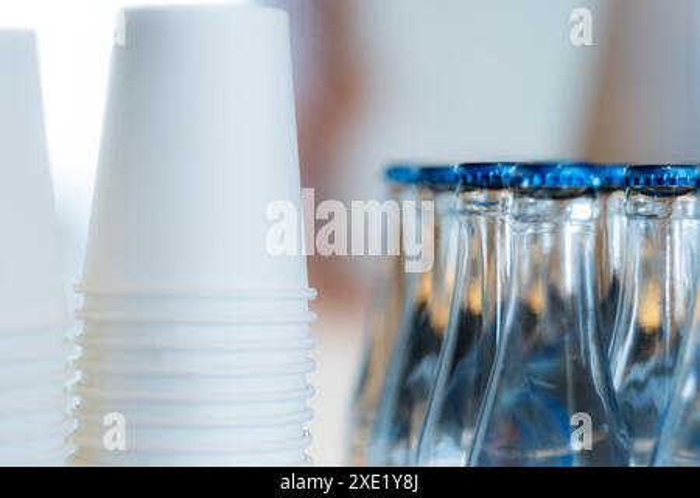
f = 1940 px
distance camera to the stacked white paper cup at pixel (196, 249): 67 centimetres
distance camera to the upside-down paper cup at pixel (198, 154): 67 centimetres
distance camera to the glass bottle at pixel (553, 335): 73 centimetres
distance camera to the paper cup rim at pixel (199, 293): 67 centimetres
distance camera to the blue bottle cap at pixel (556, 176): 68 centimetres
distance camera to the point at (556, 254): 71 centimetres
